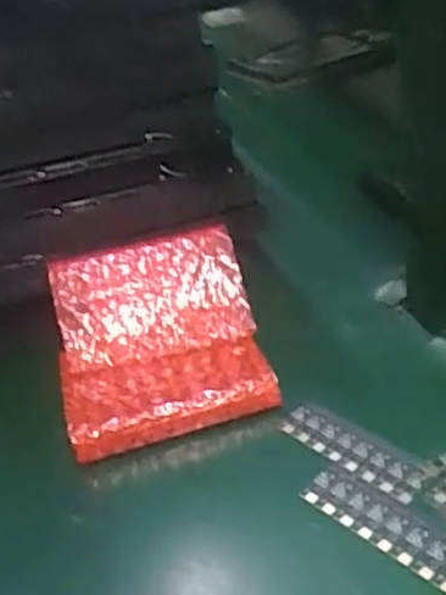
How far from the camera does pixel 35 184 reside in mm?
529

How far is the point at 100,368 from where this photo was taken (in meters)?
0.48

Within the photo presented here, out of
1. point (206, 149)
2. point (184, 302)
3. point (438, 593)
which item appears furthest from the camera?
point (206, 149)

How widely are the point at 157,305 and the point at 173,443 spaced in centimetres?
9.3

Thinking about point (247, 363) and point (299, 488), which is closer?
point (299, 488)

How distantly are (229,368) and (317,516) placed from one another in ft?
0.38

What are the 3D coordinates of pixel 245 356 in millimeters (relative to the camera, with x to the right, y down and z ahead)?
(14, 37, 479)

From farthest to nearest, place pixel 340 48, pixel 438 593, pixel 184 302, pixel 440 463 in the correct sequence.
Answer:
pixel 340 48, pixel 184 302, pixel 440 463, pixel 438 593

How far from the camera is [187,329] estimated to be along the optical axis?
492 mm

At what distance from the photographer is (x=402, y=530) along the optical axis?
37.0 cm

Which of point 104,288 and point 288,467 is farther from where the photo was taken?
point 104,288

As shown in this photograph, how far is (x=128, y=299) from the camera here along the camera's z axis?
19.44 inches

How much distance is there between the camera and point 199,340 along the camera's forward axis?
19.30 inches

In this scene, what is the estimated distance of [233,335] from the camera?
19.24 inches

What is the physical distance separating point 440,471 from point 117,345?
21.4 centimetres

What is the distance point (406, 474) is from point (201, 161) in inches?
10.63

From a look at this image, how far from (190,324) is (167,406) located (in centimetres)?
6.6

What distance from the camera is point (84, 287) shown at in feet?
1.62

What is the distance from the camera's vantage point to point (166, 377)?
18.51 inches

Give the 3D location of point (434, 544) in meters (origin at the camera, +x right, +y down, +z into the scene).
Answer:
(0.101, 0.118, 0.359)

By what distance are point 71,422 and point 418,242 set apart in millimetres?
378

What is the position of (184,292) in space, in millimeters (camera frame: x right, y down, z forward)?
(-25, -4, 497)

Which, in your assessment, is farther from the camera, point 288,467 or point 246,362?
point 246,362
